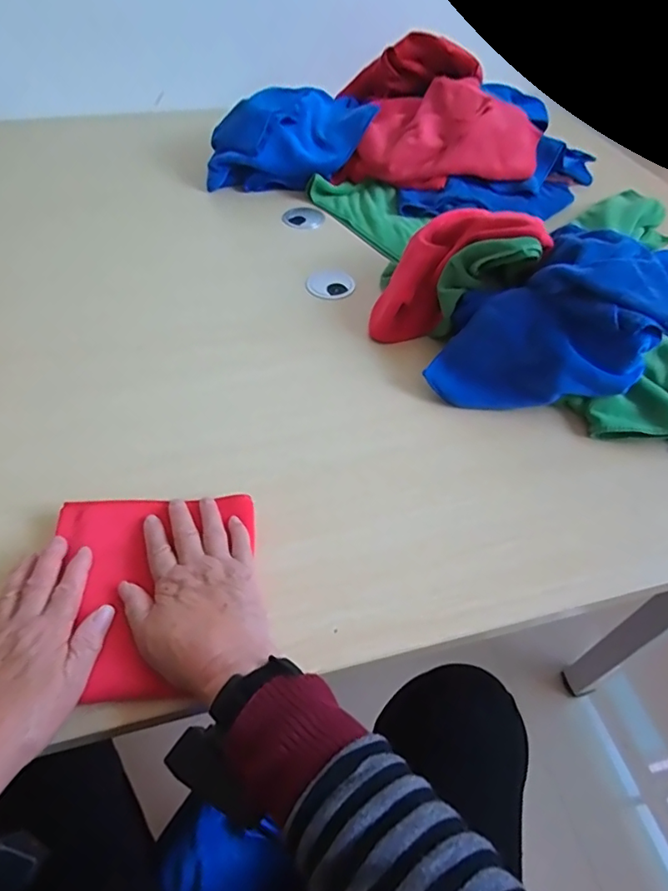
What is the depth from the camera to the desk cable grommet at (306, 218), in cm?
86.1
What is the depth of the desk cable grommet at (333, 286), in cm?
73.6
